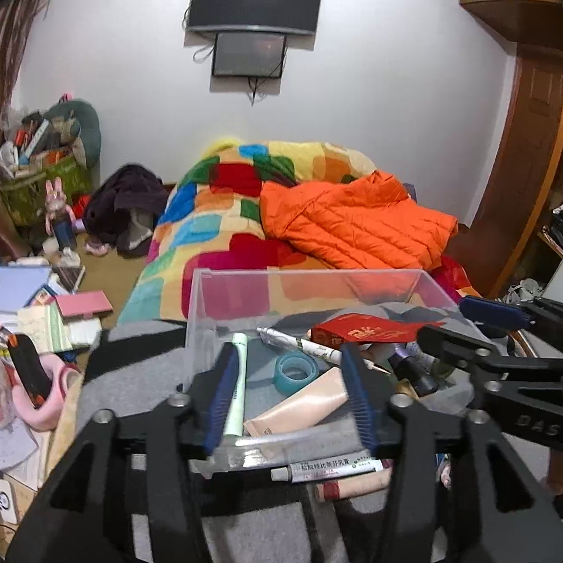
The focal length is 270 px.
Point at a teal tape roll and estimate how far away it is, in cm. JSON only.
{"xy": [296, 371], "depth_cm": 22.7}
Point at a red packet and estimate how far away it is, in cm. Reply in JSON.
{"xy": [361, 334], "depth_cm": 22.2}
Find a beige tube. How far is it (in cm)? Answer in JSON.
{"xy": [300, 410], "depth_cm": 18.6}
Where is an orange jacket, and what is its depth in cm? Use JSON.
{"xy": [352, 222], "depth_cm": 57.3}
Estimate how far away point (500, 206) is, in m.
1.68
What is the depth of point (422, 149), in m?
1.66
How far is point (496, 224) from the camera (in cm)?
175.1
